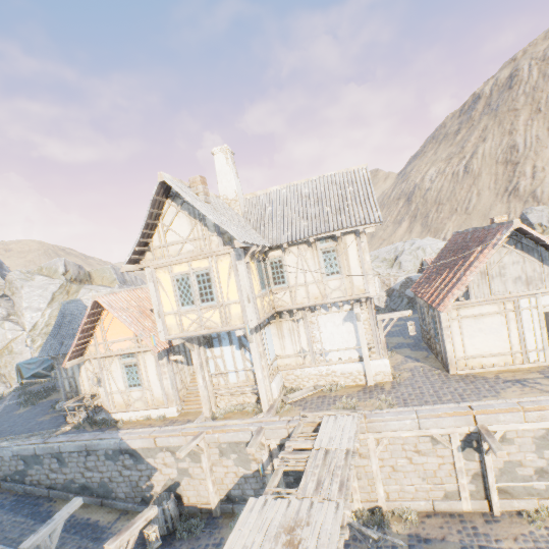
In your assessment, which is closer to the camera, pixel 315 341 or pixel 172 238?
pixel 172 238

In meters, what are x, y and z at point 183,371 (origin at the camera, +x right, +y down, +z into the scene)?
(-4.62, 4.97, 16.59)

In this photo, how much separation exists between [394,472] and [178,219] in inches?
478

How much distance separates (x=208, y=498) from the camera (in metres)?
13.1

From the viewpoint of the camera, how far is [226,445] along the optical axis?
41.9ft

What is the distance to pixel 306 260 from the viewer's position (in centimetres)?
1466

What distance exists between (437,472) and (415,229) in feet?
203

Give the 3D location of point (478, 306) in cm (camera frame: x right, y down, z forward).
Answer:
(857, 135, 1353)

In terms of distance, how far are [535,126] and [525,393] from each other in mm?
66551

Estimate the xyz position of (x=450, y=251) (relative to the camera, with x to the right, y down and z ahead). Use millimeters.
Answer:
(9643, -1253, 17704)

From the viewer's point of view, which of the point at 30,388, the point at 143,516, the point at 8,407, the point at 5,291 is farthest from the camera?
the point at 5,291

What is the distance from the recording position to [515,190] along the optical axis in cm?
5079

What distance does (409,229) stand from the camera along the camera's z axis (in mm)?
67740

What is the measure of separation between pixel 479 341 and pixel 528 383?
2.25 m

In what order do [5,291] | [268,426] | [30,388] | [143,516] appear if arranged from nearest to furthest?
1. [143,516]
2. [268,426]
3. [30,388]
4. [5,291]

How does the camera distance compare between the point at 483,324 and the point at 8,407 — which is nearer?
the point at 483,324

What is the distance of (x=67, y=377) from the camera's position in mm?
19741

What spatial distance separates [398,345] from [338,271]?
319 inches

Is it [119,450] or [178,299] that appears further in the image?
[119,450]

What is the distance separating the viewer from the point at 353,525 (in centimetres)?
1086

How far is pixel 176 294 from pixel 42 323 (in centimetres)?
3424

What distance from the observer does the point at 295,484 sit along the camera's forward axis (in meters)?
12.2

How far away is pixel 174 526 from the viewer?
1250 cm
